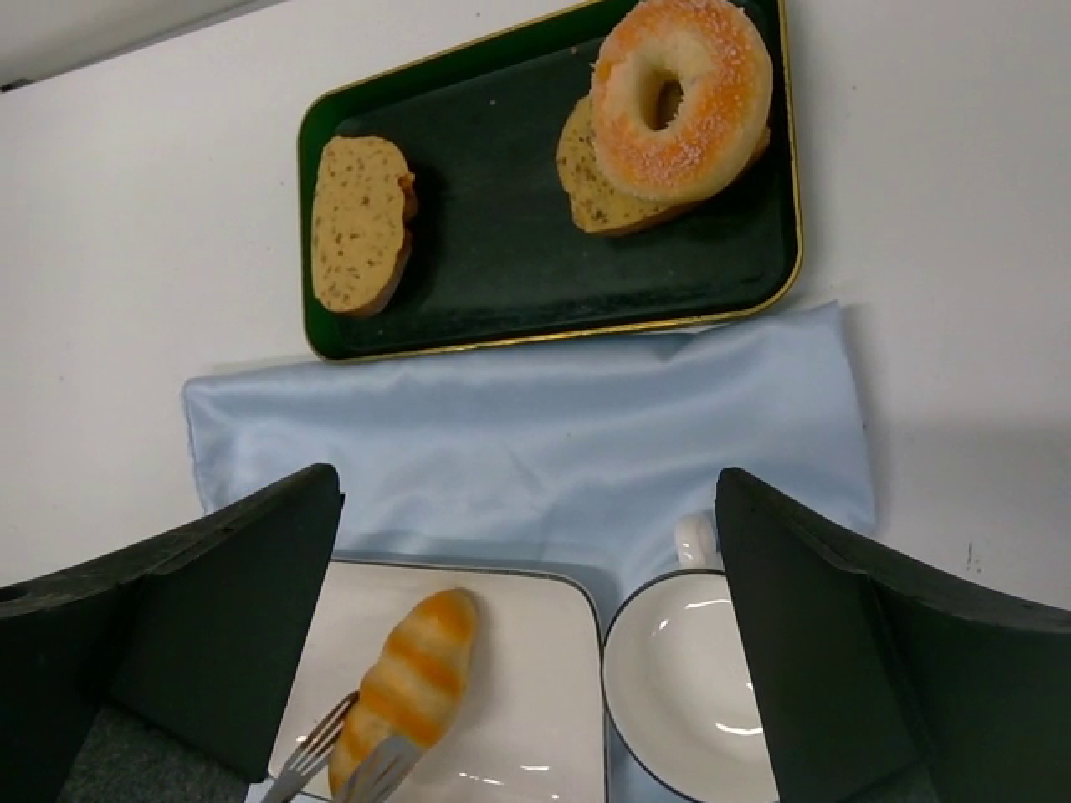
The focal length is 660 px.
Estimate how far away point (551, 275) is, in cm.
38.1
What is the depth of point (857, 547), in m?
0.094
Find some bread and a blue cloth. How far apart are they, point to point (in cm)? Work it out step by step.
Bread: at (365, 199), depth ~ 41.0 cm
Blue cloth: at (548, 455), depth ~ 37.4 cm
Difference across the image ~ 19.4 cm
Depth difference = 41.0 - 37.4 = 3.6 cm
Total distance = sqrt(difference across the image**2 + depth difference**2) = sqrt(19.4**2 + 3.6**2) = 19.7 cm
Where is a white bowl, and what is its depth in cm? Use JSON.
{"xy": [681, 706], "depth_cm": 33.4}
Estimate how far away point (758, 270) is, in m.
0.330
